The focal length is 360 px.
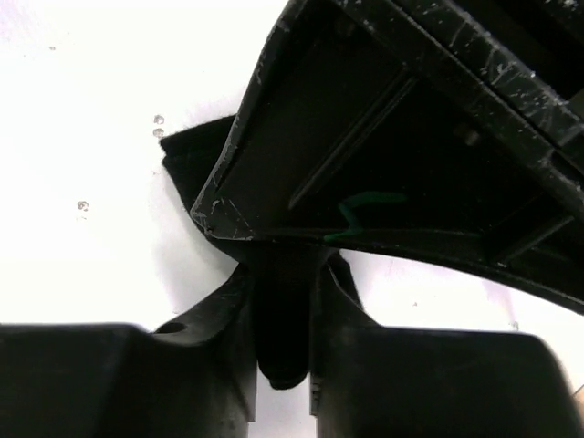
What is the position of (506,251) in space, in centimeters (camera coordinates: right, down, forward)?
(4.2, 0.7, 7.3)

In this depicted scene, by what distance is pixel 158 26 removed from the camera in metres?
0.131

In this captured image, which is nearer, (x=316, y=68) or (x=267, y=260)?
(x=316, y=68)

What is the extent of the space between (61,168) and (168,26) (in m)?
0.065

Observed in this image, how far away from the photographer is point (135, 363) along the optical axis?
0.119ft

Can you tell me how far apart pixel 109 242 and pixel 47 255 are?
0.021m

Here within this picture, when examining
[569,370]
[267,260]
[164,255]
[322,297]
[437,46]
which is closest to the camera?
[437,46]

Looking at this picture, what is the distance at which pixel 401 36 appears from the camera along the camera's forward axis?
0.054m

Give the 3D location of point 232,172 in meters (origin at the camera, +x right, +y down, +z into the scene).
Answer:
(-0.018, -0.012, 0.095)

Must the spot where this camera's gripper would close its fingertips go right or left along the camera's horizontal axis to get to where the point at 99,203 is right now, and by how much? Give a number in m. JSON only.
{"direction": "left", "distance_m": 0.070}

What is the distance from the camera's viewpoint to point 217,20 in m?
0.138

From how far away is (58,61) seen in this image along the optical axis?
0.403ft

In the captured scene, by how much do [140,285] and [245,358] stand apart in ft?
0.263

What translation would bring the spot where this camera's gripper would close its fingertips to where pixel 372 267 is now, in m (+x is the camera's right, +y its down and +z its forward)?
(0.041, 0.006, 0.027)

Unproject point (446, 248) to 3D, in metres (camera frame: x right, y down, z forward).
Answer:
(0.033, 0.007, 0.079)

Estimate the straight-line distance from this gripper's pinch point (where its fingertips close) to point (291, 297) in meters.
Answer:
0.029

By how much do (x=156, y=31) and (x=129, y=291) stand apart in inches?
3.92

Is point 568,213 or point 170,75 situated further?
point 170,75

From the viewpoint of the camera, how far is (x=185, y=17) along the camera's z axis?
5.27 inches

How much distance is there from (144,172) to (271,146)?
0.074 metres

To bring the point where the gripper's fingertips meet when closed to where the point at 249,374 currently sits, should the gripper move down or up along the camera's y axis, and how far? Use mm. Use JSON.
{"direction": "down", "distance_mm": 20}

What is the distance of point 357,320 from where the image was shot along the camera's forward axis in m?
0.080

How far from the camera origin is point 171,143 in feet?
0.404

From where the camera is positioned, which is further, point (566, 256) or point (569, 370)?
point (569, 370)

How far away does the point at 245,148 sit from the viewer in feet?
0.292

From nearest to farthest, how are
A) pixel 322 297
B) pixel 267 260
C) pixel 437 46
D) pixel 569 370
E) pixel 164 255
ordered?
pixel 437 46 → pixel 322 297 → pixel 267 260 → pixel 164 255 → pixel 569 370

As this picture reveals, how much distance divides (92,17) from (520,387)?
15.6cm
